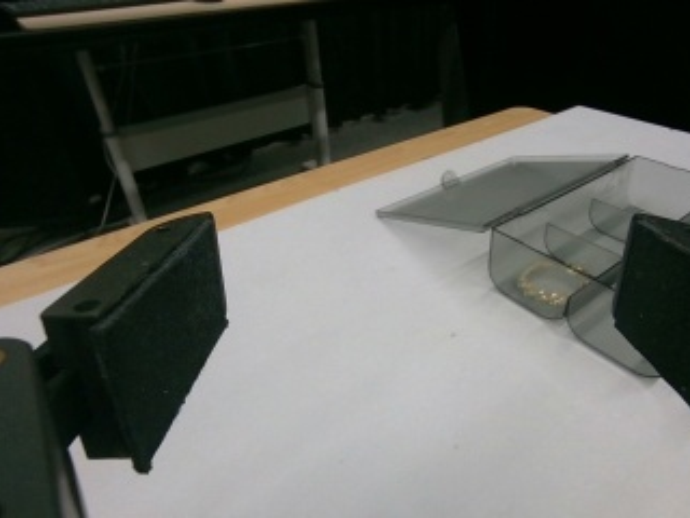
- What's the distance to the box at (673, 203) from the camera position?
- Roughly 0.36 meters.
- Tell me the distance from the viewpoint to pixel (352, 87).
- Roughly 2.57 meters.
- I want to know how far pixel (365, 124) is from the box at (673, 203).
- Roughly 2.52 meters.
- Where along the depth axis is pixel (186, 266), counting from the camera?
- Roughly 0.09 meters.
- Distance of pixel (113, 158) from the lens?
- Roughly 1.68 meters.
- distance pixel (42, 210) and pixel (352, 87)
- Roughly 1.58 meters.
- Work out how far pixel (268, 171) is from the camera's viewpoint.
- Roughly 2.21 meters.
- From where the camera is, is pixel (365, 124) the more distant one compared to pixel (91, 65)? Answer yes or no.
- Yes.
